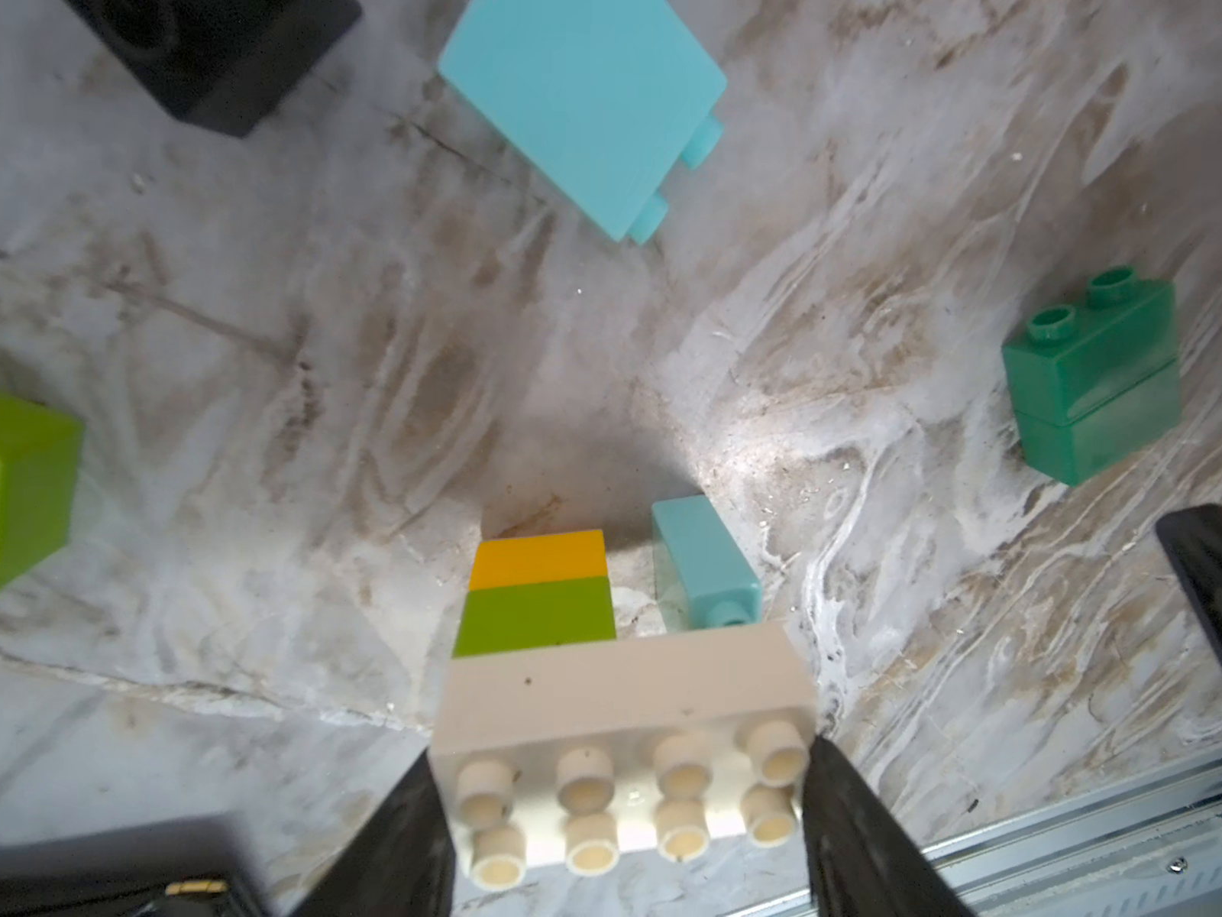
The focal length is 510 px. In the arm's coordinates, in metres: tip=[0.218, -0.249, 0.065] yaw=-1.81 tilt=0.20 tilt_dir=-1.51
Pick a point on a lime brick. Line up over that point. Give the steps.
Lime brick: pixel (535, 614)
Going straight down, the gripper lands at: (631, 767)
Offset right in the image ≈ -0.016 m
Offset up in the image ≈ 0.019 m
Image right, in the arm's axes = (cos(yaw), sin(yaw)) = (cos(-1.81), sin(-1.81)) = (-0.237, -0.972)
Image up, in the arm's axes = (-sin(yaw), cos(yaw)) = (0.972, -0.237)
Move = offset right × image right + offset up × image up = -0.016 × (-0.237, -0.972) + 0.019 × (0.972, -0.237) = (0.022, 0.011) m
Goal = tip + move = (0.218, -0.249) + (0.022, 0.011) = (0.240, -0.238) m
Distance to move = √(0.022² + 0.011²) = 0.025 m
Lined up already (within 0.02 m)? 0.025 ≥ 0.02, so no
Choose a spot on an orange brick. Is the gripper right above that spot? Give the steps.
Orange brick: pixel (539, 558)
Going straight down, the gripper lands at: (631, 767)
Offset right in the image ≈ -0.014 m
Offset up in the image ≈ 0.020 m
Image right, in the arm's axes = (cos(yaw), sin(yaw)) = (cos(-1.81), sin(-1.81)) = (-0.237, -0.972)
Image up, in the arm's axes = (-sin(yaw), cos(yaw)) = (0.972, -0.237)
Move = offset right × image right + offset up × image up = -0.014 × (-0.237, -0.972) + 0.020 × (0.972, -0.237) = (0.023, 0.009) m
Goal = tip + move = (0.218, -0.249) + (0.023, 0.009) = (0.241, -0.240) m
Distance to move = √(0.023² + 0.009²) = 0.025 m
Lined up (within 0.02 m)? 0.025 ≥ 0.02, so no
